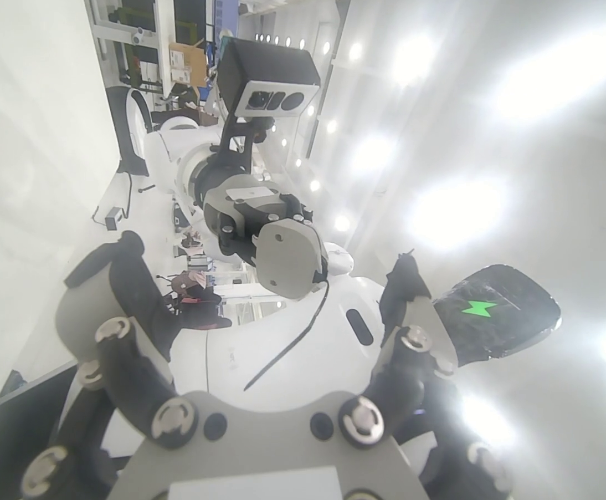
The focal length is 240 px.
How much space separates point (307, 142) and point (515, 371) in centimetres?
574.9

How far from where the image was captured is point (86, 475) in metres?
0.054

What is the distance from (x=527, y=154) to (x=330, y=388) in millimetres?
4137

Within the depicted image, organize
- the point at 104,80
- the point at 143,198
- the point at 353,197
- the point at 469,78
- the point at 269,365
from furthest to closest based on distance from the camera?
1. the point at 353,197
2. the point at 469,78
3. the point at 143,198
4. the point at 104,80
5. the point at 269,365

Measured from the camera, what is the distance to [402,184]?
4675 mm

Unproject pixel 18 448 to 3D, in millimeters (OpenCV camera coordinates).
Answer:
(-390, 272, 292)

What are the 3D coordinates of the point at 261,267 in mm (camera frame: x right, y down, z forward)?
(-32, 13, 177)

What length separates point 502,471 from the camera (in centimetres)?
6.6

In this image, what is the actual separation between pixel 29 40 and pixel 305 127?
6643 mm

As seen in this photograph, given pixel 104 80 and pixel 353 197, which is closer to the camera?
pixel 104 80

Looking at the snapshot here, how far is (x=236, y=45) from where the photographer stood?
151 mm

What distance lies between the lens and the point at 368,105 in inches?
190.94

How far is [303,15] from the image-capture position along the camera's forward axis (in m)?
5.839

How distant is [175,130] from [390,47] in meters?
5.543

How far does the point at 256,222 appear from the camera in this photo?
0.589 ft

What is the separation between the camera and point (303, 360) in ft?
1.347

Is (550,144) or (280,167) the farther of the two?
(280,167)

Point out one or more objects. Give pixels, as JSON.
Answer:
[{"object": "zip tie", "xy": [281, 356]}]
